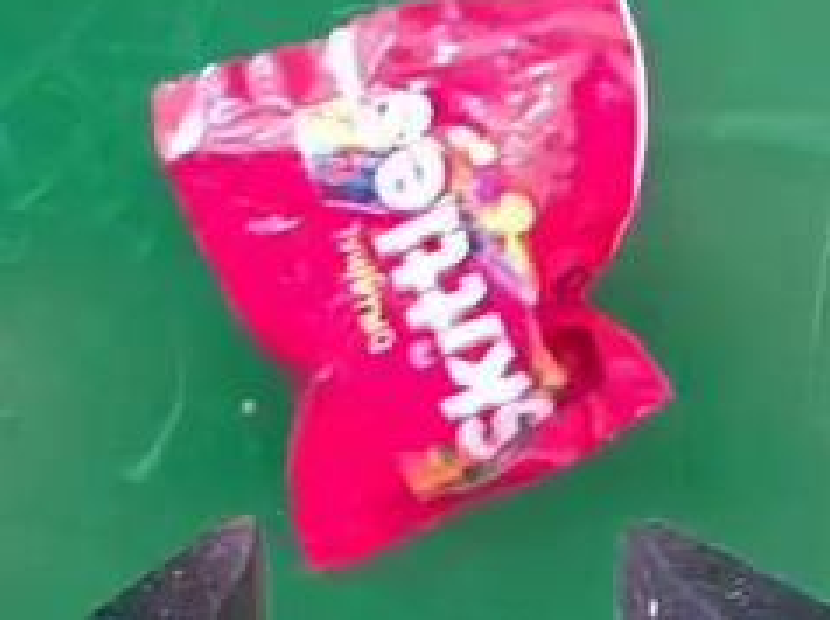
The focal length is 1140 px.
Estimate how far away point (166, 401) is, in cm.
18.7
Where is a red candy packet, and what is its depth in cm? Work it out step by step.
Pixel: (407, 152)
Opposite edges: (248, 325), (639, 183)
Size in the image = sqrt((639 - 248)^2 + (325 - 183)^2) = 416 px
Actual size ≈ 5.7 cm
Depth = focal length * actual size / size in the image = 1140 * 5.7 / 416 = 15.6 cm
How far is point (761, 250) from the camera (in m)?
0.18
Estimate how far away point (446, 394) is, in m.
0.15
